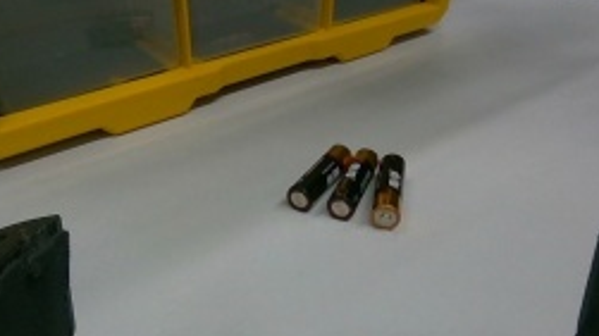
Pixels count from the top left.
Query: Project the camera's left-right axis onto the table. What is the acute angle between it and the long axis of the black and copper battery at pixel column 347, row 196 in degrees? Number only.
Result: 67
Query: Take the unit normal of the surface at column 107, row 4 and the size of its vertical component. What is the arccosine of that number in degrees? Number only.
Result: 87
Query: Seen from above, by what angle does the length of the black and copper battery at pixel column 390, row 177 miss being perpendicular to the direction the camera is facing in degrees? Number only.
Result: 77
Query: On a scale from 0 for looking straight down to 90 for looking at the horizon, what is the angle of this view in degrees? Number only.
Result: 56
